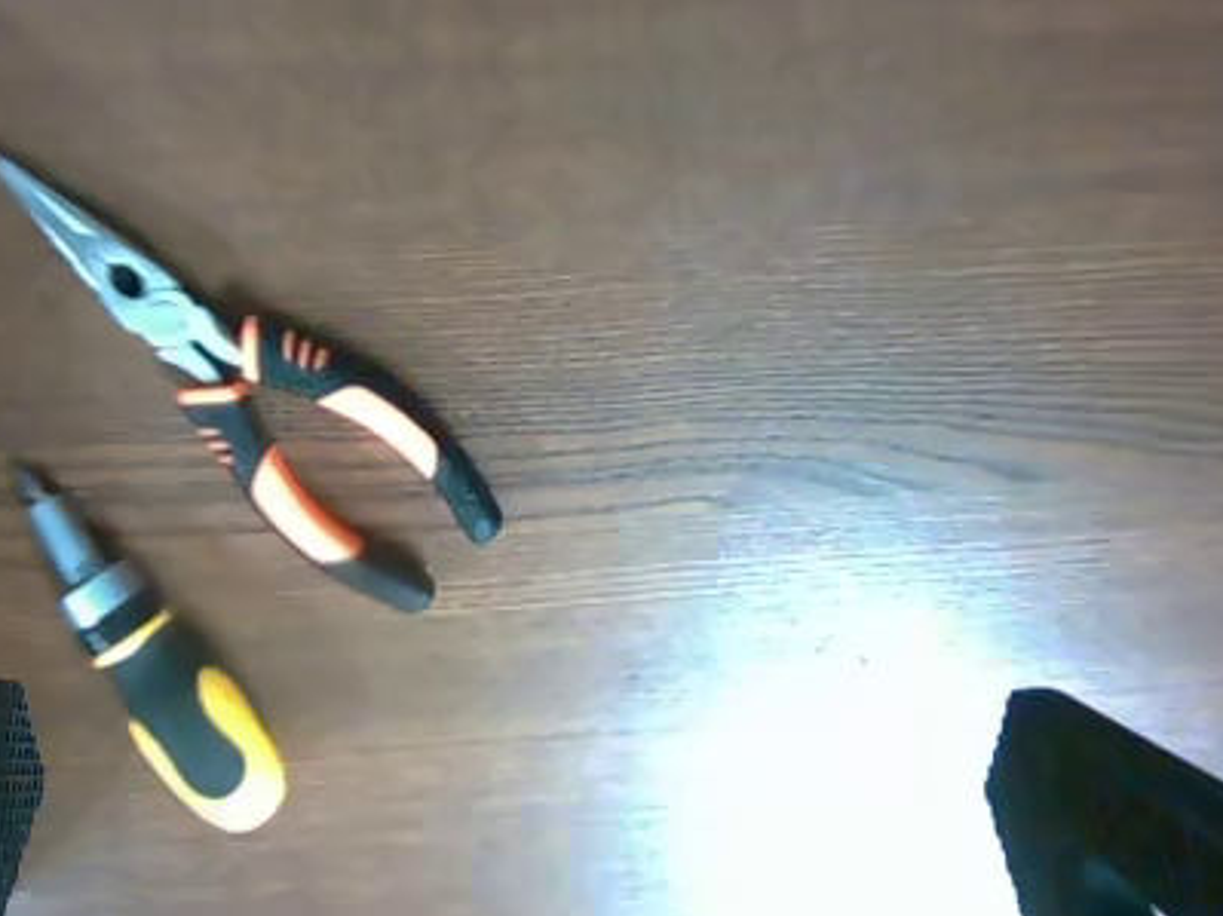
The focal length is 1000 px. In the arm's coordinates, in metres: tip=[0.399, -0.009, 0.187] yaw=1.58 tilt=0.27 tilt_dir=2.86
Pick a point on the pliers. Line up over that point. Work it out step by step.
Pliers: pixel (225, 356)
Going straight down, the gripper lands at: (461, 377)
Error right in the image ≈ -0.064 m
Error up in the image ≈ 0.009 m
Image right, in the arm's axes = (cos(yaw), sin(yaw)) = (cos(1.58), sin(1.58)) = (-0.009, 1.000)
Image up, in the arm's axes = (-sin(yaw), cos(yaw)) = (-1.000, -0.009)
Move = error right × image right + error up × image up = -0.064 × (-0.009, 1.000) + 0.009 × (-1.000, -0.009) = (-0.008, -0.064) m
Goal = tip + move = (0.399, -0.009) + (-0.008, -0.064) = (0.391, -0.073) m
Distance to move = √((-0.008)² + (-0.064)²) = 0.064 m
Already lined up (within 0.02 m)? 0.064 ≥ 0.02, so no
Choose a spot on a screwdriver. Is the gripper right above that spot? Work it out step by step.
Screwdriver: pixel (197, 730)
Going straight down, the gripper lands at: (461, 377)
Error right in the image ≈ -0.073 m
Error up in the image ≈ -0.094 m
Image right, in the arm's axes = (cos(yaw), sin(yaw)) = (cos(1.58), sin(1.58)) = (-0.009, 1.000)
Image up, in the arm's axes = (-sin(yaw), cos(yaw)) = (-1.000, -0.009)
Move = error right × image right + error up × image up = -0.073 × (-0.009, 1.000) + (-0.094) × (-1.000, -0.009) = (0.095, -0.072) m
Goal = tip + move = (0.399, -0.009) + (0.095, -0.072) = (0.494, -0.081) m
Distance to move = √(0.095² + (-0.072)²) = 0.119 m
Lined up (within 0.02 m)? 0.119 ≥ 0.02, so no
